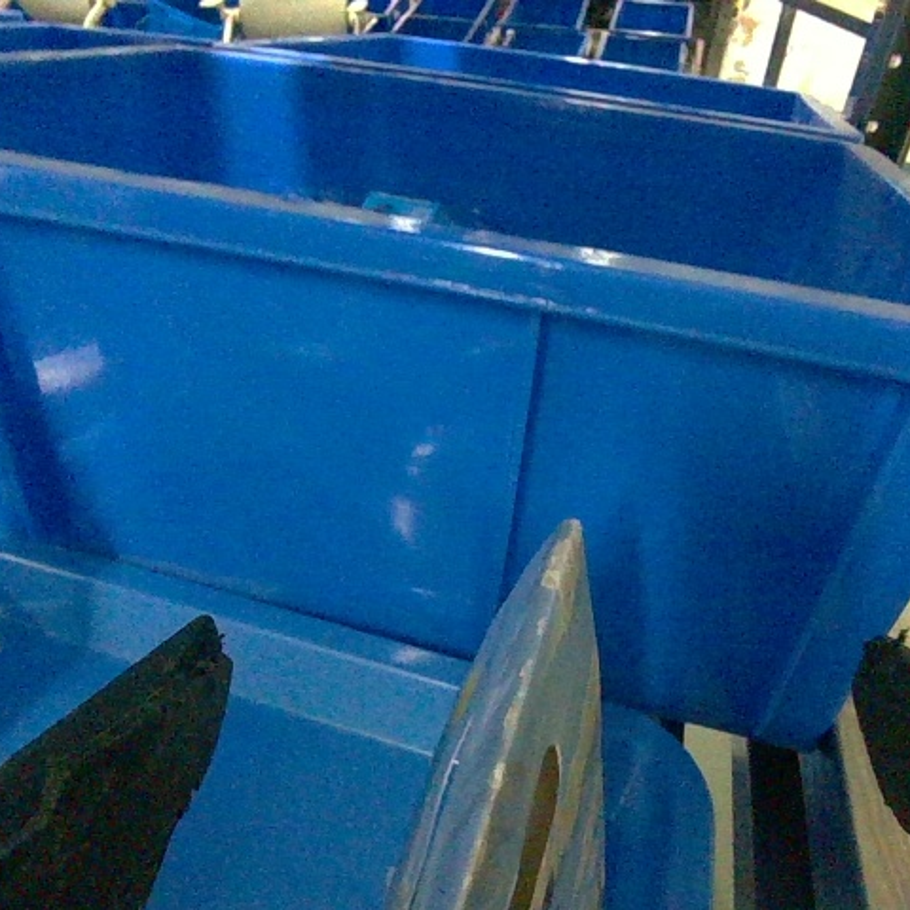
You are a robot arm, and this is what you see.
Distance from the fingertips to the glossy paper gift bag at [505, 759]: 1.6 cm.
